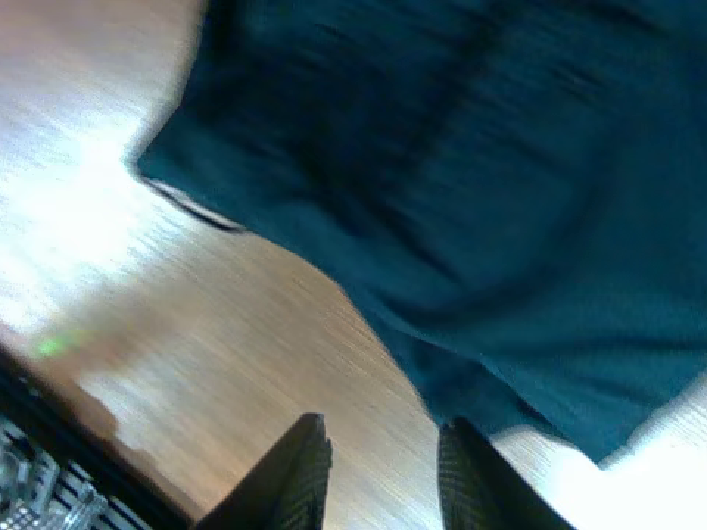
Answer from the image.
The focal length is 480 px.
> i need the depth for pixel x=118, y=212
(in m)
0.311 m
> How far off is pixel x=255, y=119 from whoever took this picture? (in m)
0.249 m
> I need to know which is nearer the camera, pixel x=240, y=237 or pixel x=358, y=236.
pixel x=358, y=236
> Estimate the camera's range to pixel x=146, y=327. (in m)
0.331 m
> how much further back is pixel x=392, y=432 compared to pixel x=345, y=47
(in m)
0.051 m
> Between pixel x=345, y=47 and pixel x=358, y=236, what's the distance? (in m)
0.091 m
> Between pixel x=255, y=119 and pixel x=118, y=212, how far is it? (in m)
0.123 m
